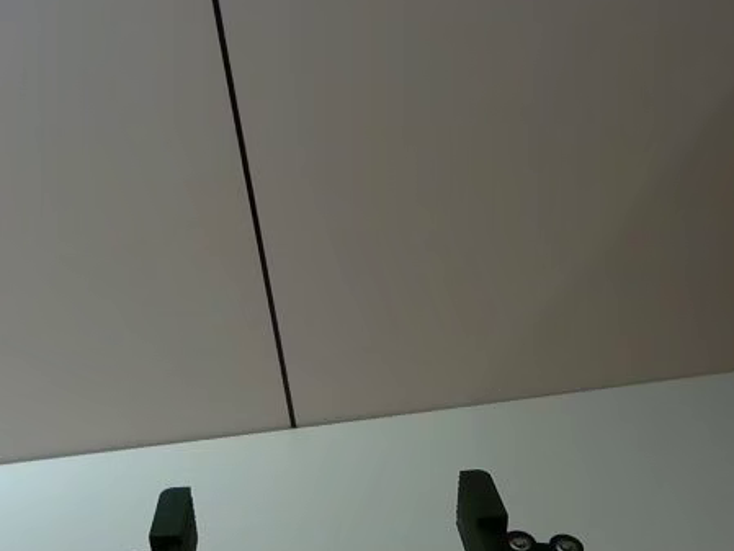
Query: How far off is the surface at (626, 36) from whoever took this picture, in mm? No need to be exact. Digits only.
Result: 438
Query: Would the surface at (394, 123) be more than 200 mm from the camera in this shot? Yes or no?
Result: yes
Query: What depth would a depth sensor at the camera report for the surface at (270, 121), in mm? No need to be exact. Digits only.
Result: 444
